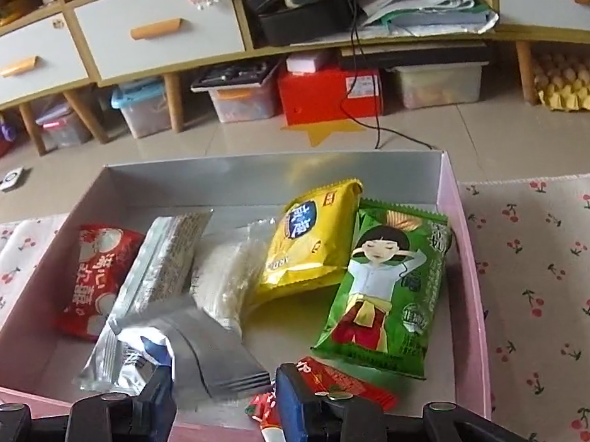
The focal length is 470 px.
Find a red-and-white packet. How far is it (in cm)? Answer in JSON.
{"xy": [110, 250], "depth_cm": 29.8}
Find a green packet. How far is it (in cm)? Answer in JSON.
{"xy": [386, 299], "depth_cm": 20.4}
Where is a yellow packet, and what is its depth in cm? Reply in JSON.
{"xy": [310, 247], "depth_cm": 25.2}
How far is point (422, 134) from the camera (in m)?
0.91
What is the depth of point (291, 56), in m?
0.97
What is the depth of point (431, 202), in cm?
30.0
